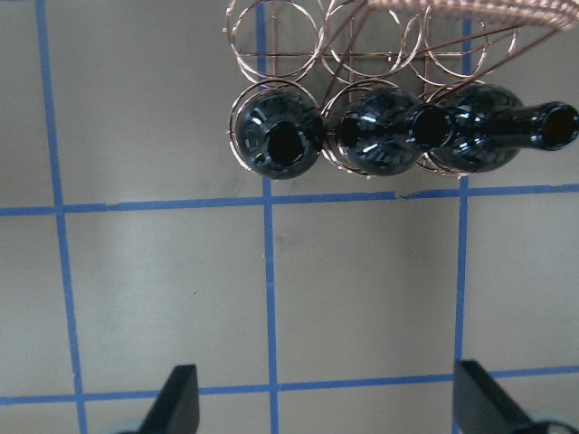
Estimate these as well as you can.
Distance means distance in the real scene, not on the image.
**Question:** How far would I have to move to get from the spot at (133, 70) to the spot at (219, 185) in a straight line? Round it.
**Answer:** around 16 cm

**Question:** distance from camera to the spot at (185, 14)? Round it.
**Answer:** around 47 cm

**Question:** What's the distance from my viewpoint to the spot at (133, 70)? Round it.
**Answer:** around 47 cm

